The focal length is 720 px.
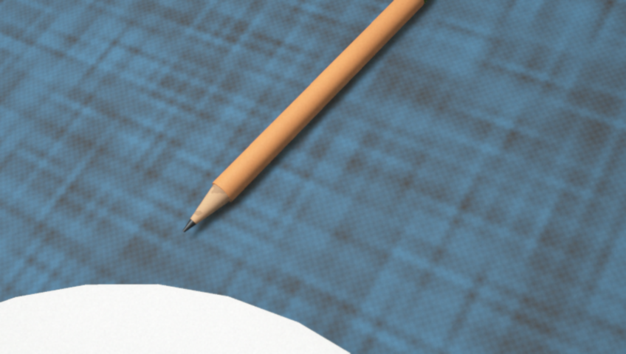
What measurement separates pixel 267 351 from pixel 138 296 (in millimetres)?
42

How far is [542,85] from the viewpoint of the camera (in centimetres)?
23.8

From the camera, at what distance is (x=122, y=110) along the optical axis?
0.263m

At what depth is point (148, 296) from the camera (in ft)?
0.678

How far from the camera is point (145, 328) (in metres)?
0.203

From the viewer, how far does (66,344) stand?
0.673 ft

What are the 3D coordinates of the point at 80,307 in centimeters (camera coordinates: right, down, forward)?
(-6.7, 3.8, 20.9)

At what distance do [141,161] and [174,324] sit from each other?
0.070 meters

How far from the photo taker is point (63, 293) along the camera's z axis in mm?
212

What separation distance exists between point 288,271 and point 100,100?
103mm

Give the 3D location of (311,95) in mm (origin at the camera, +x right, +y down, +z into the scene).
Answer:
(-1, -27, 241)

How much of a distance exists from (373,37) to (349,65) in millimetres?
14

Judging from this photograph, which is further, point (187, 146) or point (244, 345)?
point (187, 146)

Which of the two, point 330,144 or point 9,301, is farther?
point 330,144

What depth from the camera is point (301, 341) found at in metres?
0.192

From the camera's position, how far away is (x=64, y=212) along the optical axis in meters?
0.244

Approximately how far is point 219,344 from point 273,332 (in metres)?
0.015

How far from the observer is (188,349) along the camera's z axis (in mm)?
198

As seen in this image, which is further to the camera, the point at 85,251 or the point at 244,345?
the point at 85,251

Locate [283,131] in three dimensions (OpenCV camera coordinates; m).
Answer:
(-0.010, -0.015, 0.236)
